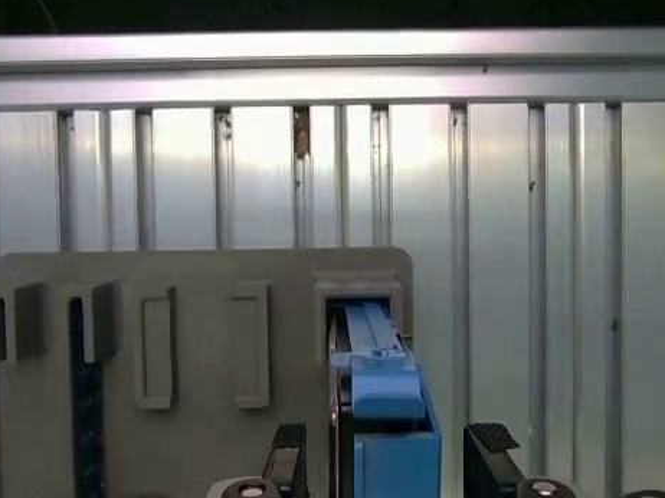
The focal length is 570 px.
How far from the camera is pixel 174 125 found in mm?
289

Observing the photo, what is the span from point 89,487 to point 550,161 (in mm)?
277

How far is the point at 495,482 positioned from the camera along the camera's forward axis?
0.12m

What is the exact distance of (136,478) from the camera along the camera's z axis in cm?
29.3

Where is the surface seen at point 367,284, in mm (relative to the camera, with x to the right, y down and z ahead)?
(16, 16, 257)

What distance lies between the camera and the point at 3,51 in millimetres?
287

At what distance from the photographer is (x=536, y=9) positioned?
3.574 ft

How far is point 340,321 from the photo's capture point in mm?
240

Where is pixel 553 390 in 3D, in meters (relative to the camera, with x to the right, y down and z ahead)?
(0.115, 0.074, 0.296)

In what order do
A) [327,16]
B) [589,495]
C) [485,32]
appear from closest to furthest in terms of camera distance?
[485,32] < [589,495] < [327,16]

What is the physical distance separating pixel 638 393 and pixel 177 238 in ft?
0.83

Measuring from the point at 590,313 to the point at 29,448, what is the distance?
29.5 cm

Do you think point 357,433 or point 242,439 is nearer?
point 357,433

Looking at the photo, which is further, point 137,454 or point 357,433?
point 137,454

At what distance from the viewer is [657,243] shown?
29.0 centimetres

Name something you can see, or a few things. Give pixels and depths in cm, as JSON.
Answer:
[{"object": "disk", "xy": [396, 488], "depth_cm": 13.5}]

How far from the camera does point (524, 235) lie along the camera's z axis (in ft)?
0.96

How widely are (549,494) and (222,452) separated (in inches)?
8.28
